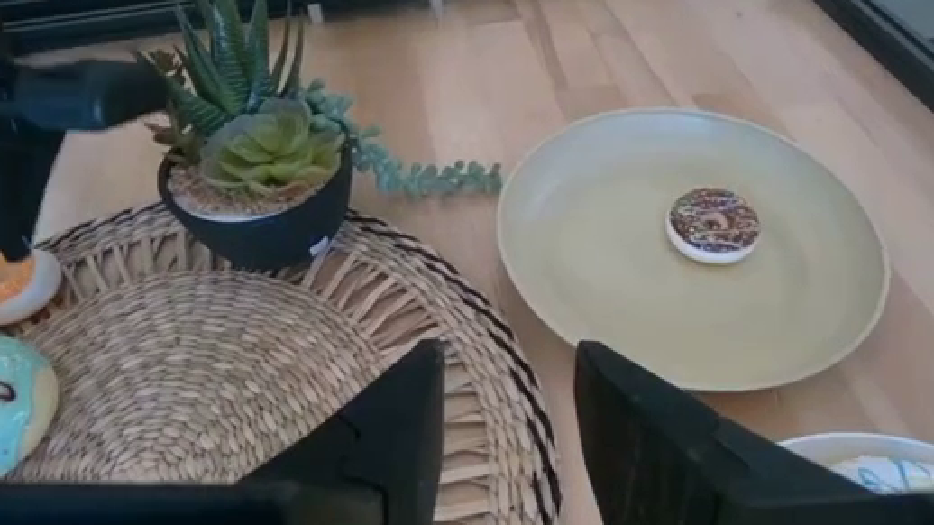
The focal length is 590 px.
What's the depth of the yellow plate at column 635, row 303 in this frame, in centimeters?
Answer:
30.6 cm.
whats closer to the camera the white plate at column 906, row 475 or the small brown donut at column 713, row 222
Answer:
The white plate.
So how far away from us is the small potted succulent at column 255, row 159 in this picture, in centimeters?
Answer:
28.2 cm.
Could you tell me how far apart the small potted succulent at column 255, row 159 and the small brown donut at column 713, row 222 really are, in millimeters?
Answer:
242 mm.
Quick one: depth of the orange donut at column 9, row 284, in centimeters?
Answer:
31.8 cm.
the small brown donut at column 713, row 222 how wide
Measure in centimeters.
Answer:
4.8 cm.
